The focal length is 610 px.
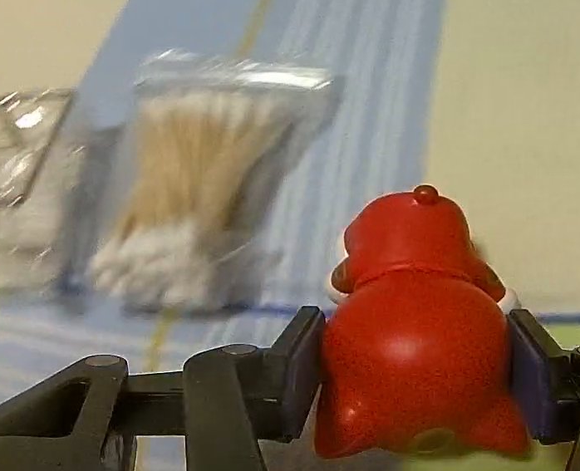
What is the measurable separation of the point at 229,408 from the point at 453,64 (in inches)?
6.80

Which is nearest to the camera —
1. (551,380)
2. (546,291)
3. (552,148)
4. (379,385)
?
(551,380)

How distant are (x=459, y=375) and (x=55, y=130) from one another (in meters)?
0.154

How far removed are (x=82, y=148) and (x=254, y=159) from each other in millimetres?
69

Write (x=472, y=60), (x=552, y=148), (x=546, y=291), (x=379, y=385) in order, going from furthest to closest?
(x=472, y=60), (x=552, y=148), (x=546, y=291), (x=379, y=385)

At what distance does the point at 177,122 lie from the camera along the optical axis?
20.2cm

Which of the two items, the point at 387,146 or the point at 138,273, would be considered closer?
the point at 138,273

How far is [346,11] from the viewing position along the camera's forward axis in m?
0.239

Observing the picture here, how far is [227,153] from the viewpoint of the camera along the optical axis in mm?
193

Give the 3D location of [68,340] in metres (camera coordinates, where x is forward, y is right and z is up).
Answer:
(0.194, -0.073, -0.035)

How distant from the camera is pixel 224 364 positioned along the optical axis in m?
0.098

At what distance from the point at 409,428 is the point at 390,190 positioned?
0.097 m

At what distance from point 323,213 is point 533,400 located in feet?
0.354

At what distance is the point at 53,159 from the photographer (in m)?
0.199

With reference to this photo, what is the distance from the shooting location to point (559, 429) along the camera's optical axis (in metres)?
0.093

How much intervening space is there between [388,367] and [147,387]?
46 millimetres

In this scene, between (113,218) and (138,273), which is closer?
(138,273)

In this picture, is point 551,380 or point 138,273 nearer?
point 551,380

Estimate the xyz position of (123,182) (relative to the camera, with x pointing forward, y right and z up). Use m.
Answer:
(0.219, -0.060, 0.018)

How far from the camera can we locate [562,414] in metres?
0.092

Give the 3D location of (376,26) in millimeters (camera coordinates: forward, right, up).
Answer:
(233, 33, 82)

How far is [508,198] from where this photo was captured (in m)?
0.187

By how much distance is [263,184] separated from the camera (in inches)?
7.96
